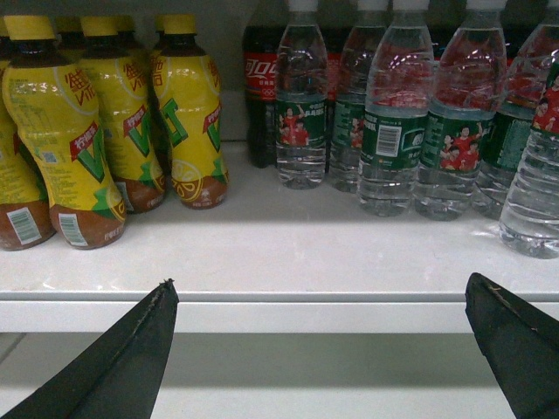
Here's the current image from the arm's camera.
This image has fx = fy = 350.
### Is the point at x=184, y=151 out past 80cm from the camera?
no

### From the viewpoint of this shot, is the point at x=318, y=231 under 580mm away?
yes

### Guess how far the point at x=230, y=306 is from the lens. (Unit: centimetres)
It's about 29.9cm away.

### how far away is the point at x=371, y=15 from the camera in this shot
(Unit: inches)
14.2in from the camera.

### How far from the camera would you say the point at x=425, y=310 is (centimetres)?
About 30.0cm from the camera.

